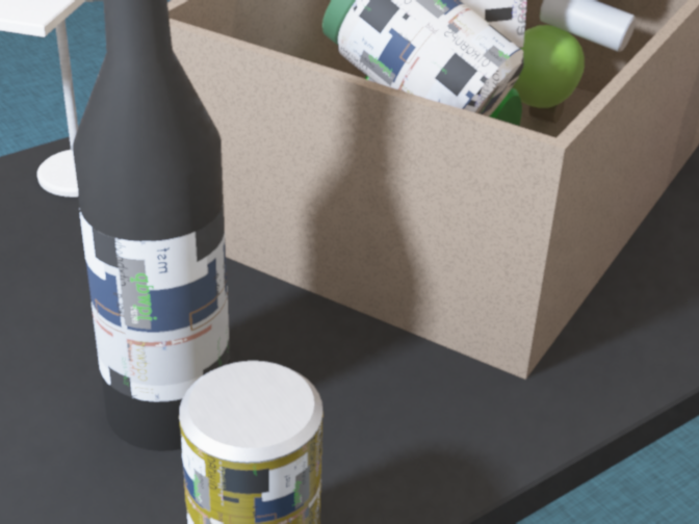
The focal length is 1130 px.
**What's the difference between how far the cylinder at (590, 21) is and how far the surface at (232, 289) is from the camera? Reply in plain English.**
My estimate is 12.7cm.

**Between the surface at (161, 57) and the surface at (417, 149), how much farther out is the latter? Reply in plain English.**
13.4cm farther.

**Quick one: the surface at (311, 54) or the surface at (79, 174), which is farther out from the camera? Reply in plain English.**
The surface at (311, 54) is more distant.

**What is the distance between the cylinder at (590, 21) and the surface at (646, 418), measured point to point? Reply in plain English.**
My estimate is 36.3cm.

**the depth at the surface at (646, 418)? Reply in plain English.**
Estimated at 69.9cm.

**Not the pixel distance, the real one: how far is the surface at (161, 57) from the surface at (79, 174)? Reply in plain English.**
It comes to 7.5cm.

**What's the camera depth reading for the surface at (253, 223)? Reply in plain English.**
It's 78.5cm away.

